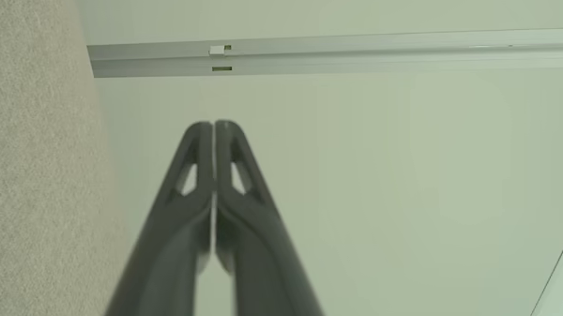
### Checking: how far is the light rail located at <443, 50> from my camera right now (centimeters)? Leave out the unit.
68.3

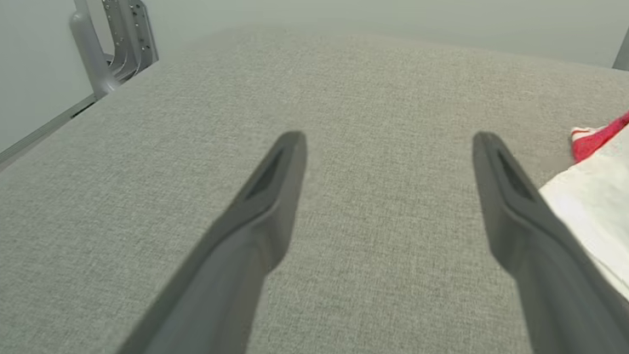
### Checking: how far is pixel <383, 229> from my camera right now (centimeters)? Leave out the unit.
23.3

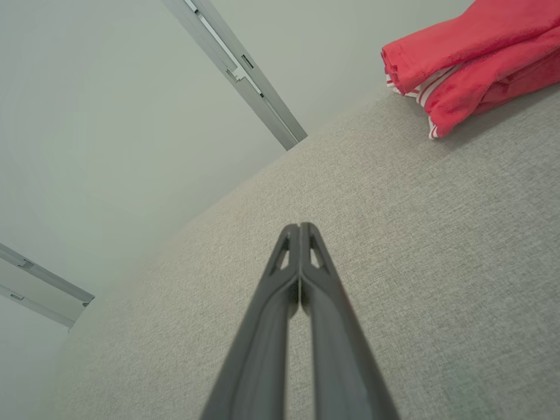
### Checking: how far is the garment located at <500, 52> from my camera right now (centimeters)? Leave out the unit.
20.4

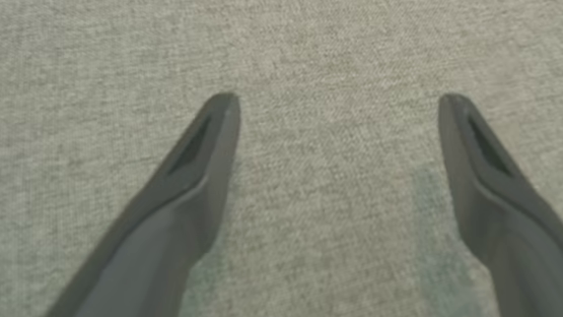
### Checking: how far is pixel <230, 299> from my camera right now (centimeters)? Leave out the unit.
10.0

